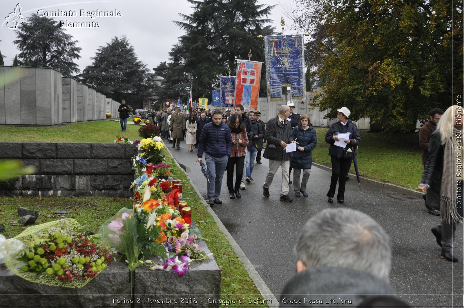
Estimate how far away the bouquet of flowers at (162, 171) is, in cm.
660.5
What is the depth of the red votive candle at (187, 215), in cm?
445.3
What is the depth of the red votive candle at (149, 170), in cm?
666.0
